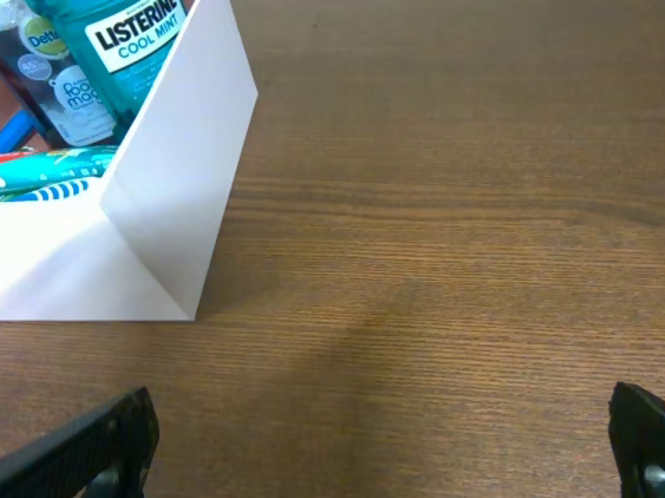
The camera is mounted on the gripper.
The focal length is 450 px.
What is the depth value of the surface at x=631, y=273? Report lengths in metres. Digits only.
=> 0.216
Tell me the distance from the viewpoint to the surface at x=160, y=134. Report lengths in metres. Digits only.
=> 0.203
How far apart are the surface at x=280, y=179 and the surface at x=631, y=273 in real space, point to point? Report lengths in metres. Digits only.
=> 0.207
Is the surface at x=153, y=255 nearer than 0.1 m to the camera or not? Reply YES or NO.
=> NO
